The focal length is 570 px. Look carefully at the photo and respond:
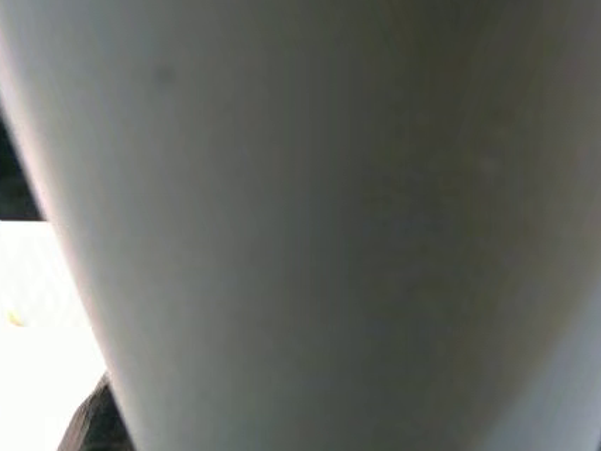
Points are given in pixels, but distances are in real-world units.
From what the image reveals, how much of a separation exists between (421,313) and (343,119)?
0.061 feet

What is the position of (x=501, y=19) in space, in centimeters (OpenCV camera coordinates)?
(1.4, -1.5, 4.1)

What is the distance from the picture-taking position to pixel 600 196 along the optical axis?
53 millimetres

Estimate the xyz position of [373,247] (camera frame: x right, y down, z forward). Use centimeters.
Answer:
(0.6, 0.2, 4.7)

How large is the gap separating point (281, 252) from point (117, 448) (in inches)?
1.31

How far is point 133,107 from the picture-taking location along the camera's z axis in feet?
0.147

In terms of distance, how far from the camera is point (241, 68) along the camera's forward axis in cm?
4.2

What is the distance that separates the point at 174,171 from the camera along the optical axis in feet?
0.151

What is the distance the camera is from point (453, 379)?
5.4 cm

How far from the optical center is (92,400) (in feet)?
0.232

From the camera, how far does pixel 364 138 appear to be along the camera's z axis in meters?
0.043

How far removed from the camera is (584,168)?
0.163 ft

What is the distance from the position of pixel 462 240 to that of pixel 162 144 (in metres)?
0.026

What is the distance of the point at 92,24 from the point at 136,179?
0.013 metres

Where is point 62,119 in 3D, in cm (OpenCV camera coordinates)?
(-2.1, -0.9, 4.9)

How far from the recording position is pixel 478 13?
41 mm
